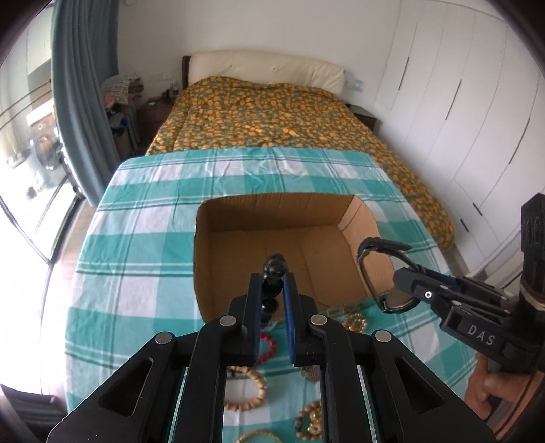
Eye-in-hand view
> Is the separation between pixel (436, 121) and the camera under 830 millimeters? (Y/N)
N
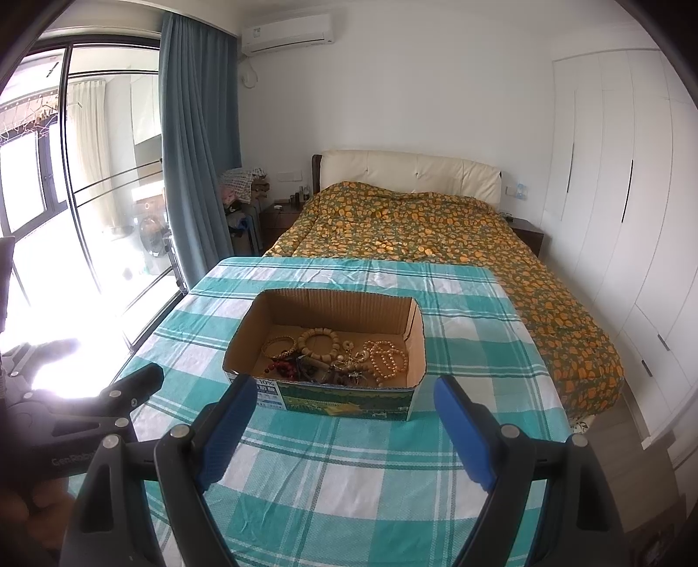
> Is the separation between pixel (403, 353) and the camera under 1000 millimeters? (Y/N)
Y
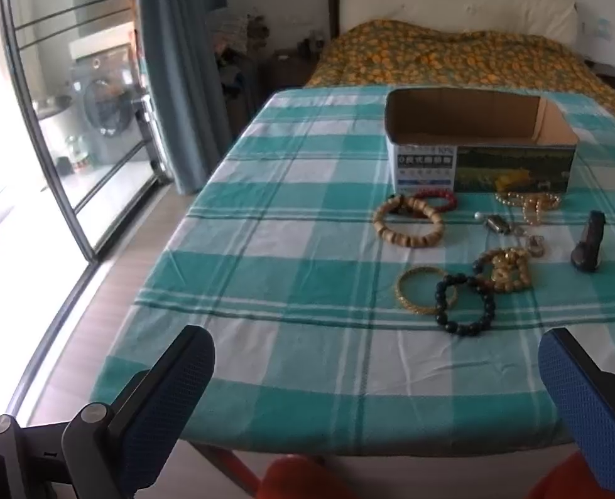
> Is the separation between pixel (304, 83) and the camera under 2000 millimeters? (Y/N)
N
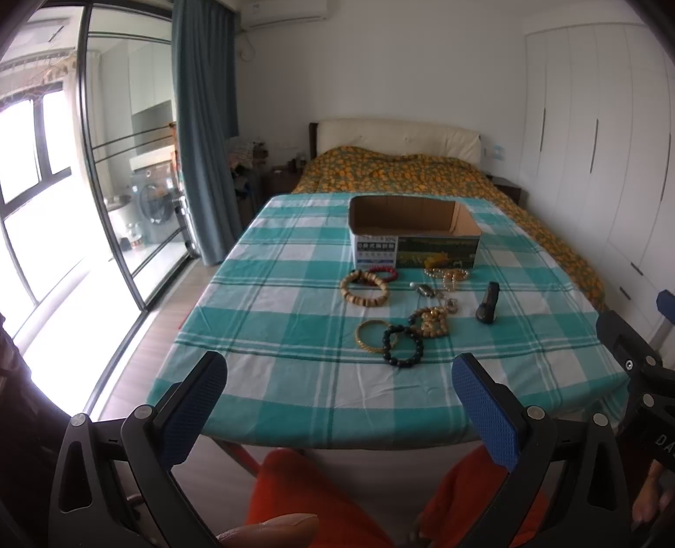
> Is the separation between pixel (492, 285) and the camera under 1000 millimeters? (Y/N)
Y
